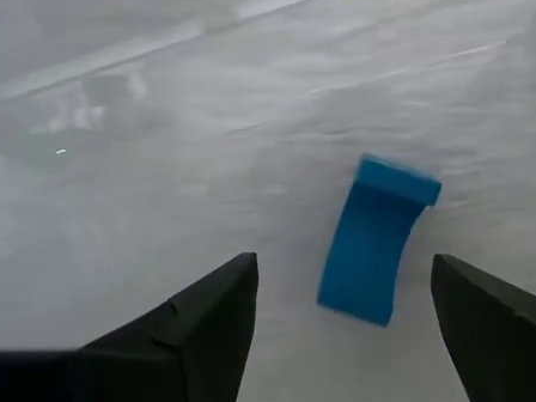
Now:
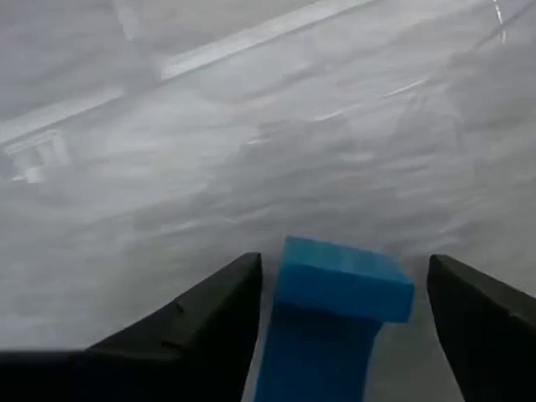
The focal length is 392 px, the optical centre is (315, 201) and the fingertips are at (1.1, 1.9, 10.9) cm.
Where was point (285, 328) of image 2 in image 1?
[356, 206]
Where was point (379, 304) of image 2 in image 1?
[418, 191]
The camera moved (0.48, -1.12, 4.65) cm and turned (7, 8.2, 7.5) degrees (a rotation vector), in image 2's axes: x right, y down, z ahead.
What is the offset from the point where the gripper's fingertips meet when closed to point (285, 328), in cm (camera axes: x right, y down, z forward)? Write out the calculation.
Same point in image 1: (356, 206)
Lens distortion: small
Without the rotation = (356, 206) rotated by (-7, -8.2, -7.5) degrees = (303, 252)
Parallax in y = 252 - 328 = -76 px
Pixels from centre = 252 - 201 = 51 px
Depth = (focal length · move down - pixels from centre · move ahead) / parallax = (392 · (-1.12) - 51 · 4.65) / (-76) = (-439.04 - 237.15) / (-76) = -676.19 / (-76) = 8.9 cm
Right of the camera = (x - centre x) · depth / focal length = (285 - 315) · 8.9 / 392 = -0.7 cm
Down from the camera = (y - centre y) · depth / focal length = (328 - 201) · 8.9 / 392 = 2.9 cm
From the fingertips = (right, down, depth) - fingertips = (-0.7, 2.9, 8.9) - (1.1, 1.9, 10.9) = (-1.8, 1.0, -2.0) cm
Between the fingers? yes
